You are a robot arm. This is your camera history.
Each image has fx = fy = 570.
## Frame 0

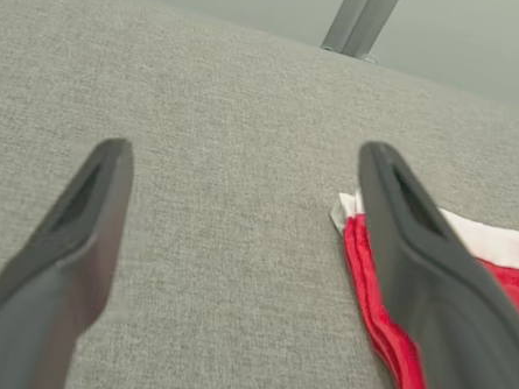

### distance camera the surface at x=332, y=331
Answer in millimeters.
238 mm

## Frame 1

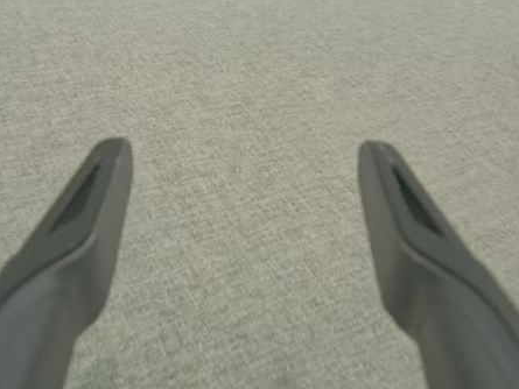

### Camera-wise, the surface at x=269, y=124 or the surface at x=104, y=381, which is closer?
the surface at x=104, y=381

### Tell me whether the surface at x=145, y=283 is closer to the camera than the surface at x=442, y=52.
yes

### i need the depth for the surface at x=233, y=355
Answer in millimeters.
151 mm

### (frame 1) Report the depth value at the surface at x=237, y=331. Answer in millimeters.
156 mm

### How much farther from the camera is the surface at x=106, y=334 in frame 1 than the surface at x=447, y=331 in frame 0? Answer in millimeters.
71 mm

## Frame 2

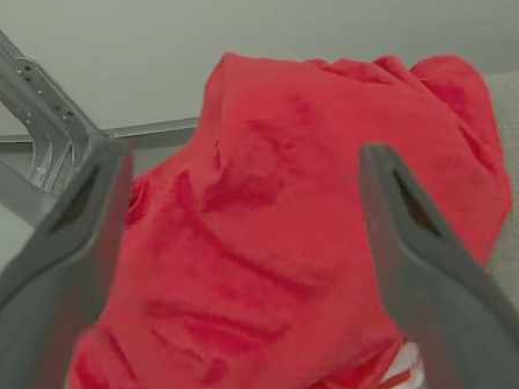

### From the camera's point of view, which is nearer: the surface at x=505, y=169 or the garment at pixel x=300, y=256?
the garment at pixel x=300, y=256

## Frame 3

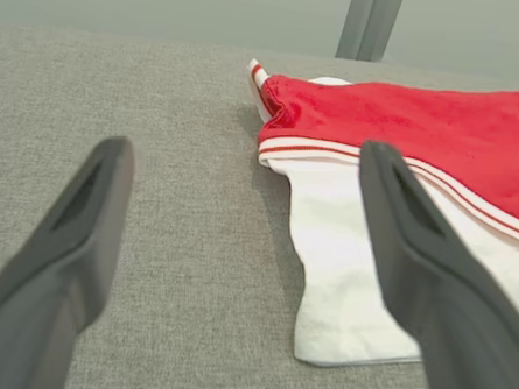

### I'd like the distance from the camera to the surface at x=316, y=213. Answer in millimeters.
252 mm

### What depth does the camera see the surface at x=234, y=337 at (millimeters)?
229 mm

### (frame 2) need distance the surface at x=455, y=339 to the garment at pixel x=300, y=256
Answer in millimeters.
119 mm

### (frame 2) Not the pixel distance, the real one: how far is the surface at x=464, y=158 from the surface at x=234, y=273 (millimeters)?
87 mm

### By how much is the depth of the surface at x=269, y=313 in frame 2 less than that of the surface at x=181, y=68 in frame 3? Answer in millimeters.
200 mm

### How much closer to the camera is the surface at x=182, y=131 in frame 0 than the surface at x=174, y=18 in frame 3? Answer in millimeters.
437 mm

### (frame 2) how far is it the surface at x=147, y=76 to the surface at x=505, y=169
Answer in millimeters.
511 mm

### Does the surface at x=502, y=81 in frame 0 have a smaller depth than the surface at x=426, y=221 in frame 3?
no

